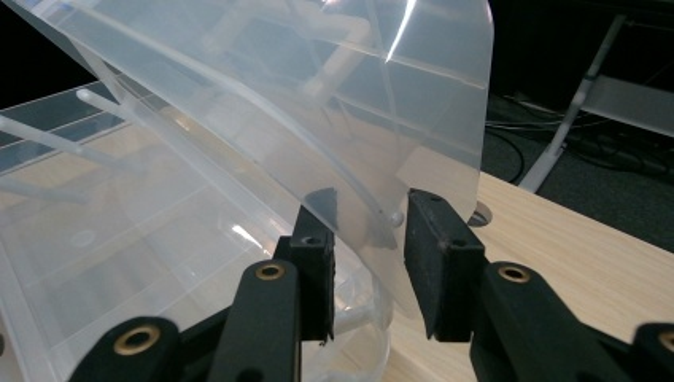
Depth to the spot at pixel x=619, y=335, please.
31.4 cm
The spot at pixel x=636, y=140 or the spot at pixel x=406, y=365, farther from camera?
The spot at pixel x=636, y=140
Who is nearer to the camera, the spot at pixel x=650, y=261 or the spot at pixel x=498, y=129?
The spot at pixel x=650, y=261
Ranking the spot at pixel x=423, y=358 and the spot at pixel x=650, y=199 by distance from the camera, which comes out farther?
The spot at pixel x=650, y=199
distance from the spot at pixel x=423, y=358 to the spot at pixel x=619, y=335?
18.4 cm
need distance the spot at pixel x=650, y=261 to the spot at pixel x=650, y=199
135.1 cm
